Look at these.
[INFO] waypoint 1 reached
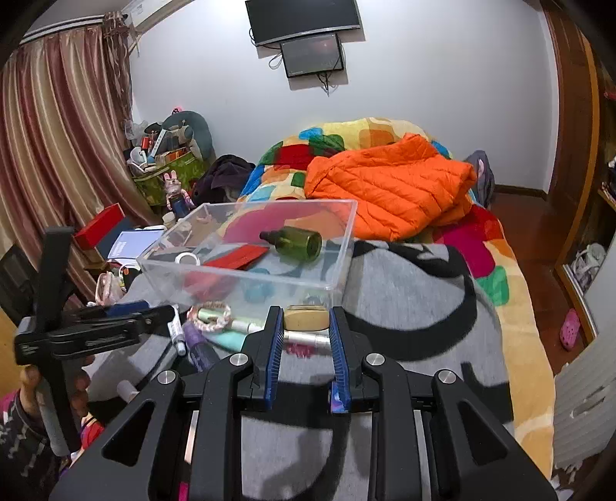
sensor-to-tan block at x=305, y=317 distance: 0.118 m.
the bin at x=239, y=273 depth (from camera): 0.207 m.
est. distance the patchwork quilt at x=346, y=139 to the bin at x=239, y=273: 0.823 m.
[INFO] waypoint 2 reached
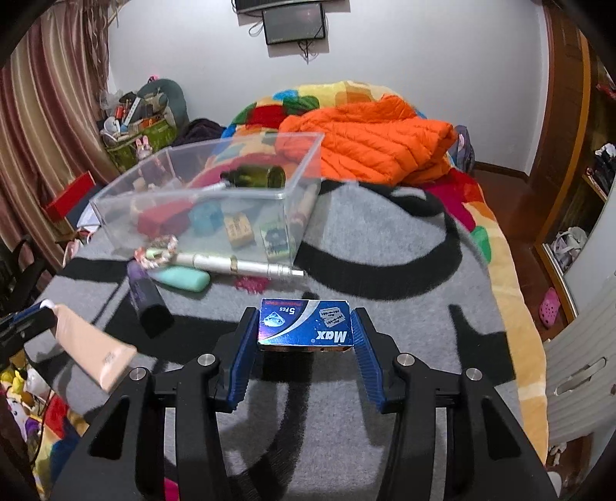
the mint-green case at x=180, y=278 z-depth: 0.178 m.
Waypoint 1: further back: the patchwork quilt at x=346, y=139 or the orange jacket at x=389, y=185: The patchwork quilt.
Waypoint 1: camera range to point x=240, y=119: 1.614 m.
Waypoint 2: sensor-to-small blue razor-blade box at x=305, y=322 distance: 0.115 m.
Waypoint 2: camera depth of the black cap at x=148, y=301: 0.145 m.
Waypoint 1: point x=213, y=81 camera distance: 1.407 m.
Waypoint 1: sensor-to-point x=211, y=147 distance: 1.720 m.
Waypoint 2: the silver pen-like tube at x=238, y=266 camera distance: 0.177 m.
